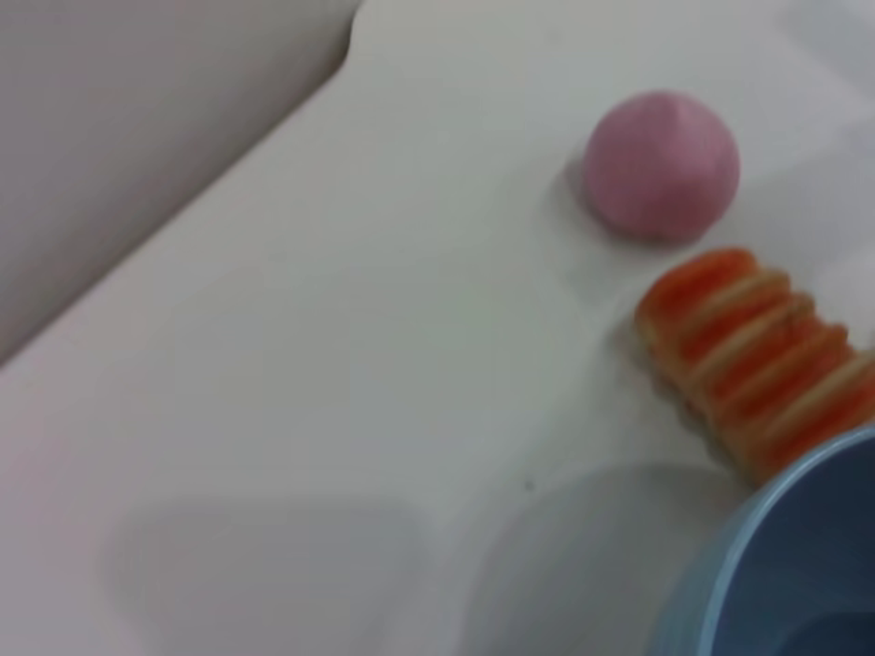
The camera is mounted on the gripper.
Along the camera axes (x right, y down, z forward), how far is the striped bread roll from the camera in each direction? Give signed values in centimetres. 11.6, 0.9, 29.4
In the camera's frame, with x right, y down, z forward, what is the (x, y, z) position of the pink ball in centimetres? 9.4, -6.7, 33.7
